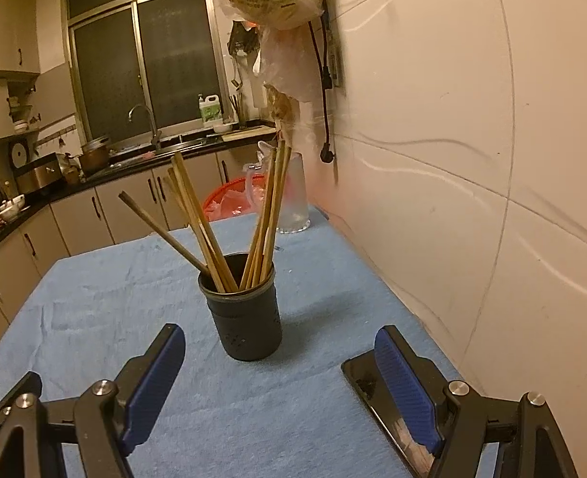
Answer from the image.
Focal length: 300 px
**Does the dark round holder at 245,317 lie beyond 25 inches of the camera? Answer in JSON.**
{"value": false}

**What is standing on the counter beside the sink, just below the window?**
A pump bottle with a green label

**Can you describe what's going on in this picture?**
A two-fingered gripper reaches over a blue-covered table that holds a dark cup of thin sticks, a clear pitcher and a flat dark device like a phone. Behind it is a kitchen with pale cabinets, a dark countertop, a sink and a window. A pale wall runs along the right side, with plastic bags hanging near the far end.

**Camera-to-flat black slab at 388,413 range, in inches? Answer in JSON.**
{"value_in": 8.9}

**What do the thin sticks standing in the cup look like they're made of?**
Wood or bamboo

